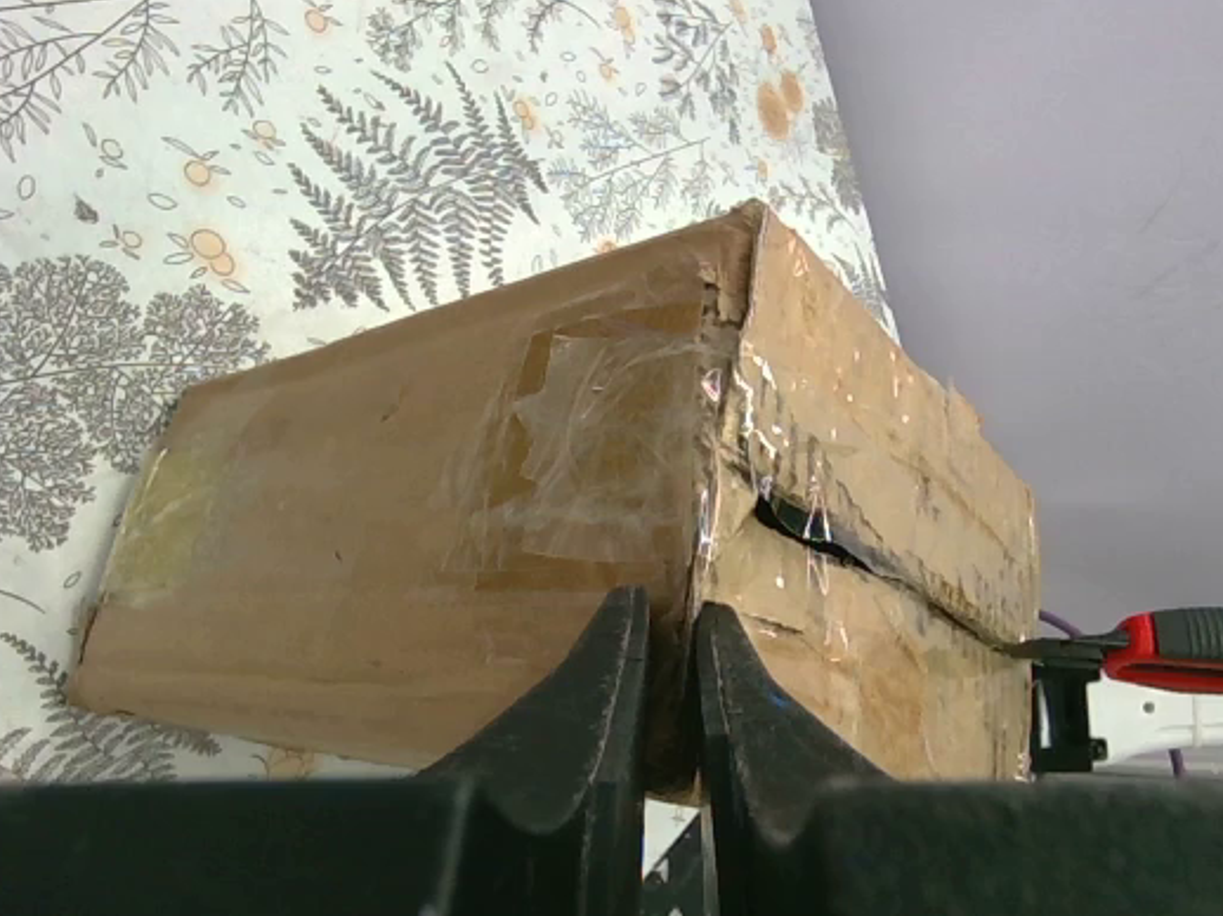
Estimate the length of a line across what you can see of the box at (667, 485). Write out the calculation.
Real size ≈ 26.6 cm
Edges: (143, 473), (1028, 494)
Size in the image = sqrt((1028 - 143)^2 + (494 - 473)^2) = 885 px
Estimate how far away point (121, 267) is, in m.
0.285
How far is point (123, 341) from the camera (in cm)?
28.3
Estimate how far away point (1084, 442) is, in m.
0.764
